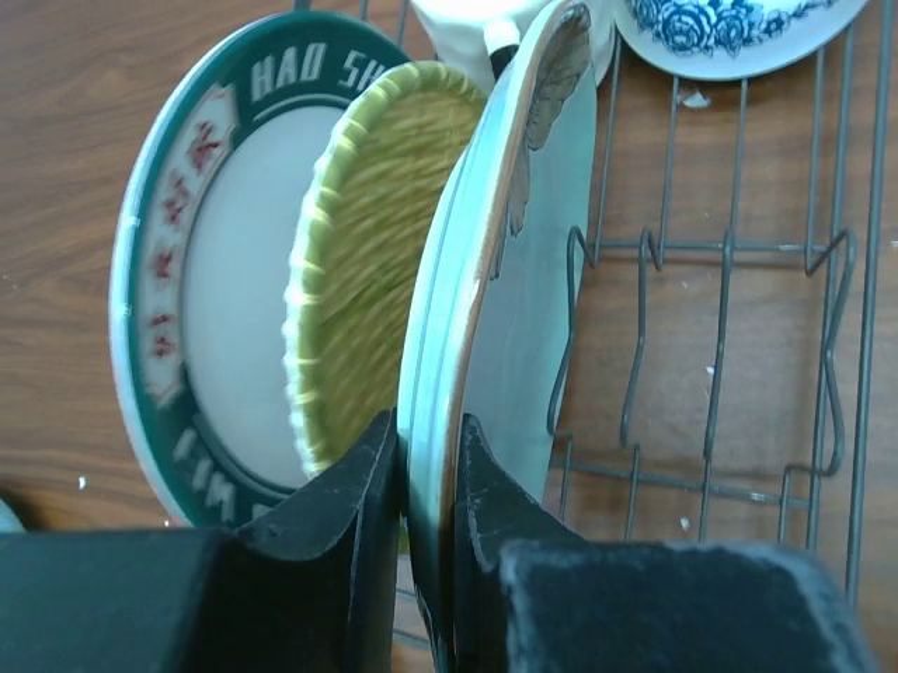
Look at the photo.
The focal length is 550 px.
### If the blue-white bowl near (691, 38) were knocked straight sideways toward the closer of the photo's left and right edges, which edge would it head for, right or left?
Right

### Is the plate near (235, 140) closest to the left or right edge of the photo?
Left

### If the camera were level and pointing due north, would the plate near (235, 140) be toward the east or west?
West

